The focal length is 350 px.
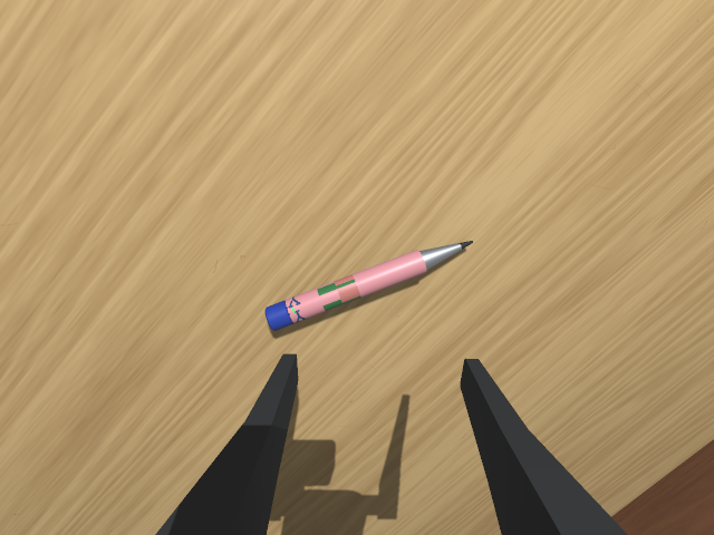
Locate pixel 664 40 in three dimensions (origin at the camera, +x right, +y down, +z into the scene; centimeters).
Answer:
(19.5, -14.4, 22.3)

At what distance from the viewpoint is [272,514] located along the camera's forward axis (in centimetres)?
32.0

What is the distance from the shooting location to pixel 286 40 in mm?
184

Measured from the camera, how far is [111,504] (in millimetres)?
279

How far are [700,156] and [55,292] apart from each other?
45.0 cm

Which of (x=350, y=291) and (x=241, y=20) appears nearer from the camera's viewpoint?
(x=241, y=20)

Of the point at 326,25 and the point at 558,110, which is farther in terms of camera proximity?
the point at 558,110

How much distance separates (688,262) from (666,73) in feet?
0.536

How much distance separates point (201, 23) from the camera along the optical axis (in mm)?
174

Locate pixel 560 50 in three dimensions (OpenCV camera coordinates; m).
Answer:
(0.123, -0.132, 0.213)

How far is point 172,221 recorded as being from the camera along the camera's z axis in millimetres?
207

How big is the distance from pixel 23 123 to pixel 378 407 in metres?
0.291

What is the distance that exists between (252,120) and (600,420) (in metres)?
0.426

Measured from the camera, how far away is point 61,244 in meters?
0.200

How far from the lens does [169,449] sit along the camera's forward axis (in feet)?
0.884

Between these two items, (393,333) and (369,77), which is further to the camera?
(393,333)

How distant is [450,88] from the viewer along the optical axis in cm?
20.9
